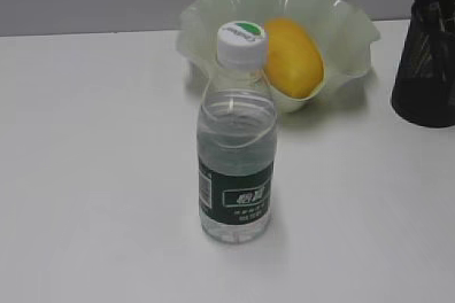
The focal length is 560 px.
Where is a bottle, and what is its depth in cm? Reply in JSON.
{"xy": [238, 117], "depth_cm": 37.9}
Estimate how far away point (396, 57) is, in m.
0.658
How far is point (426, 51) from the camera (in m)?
0.521
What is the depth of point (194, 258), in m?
0.449
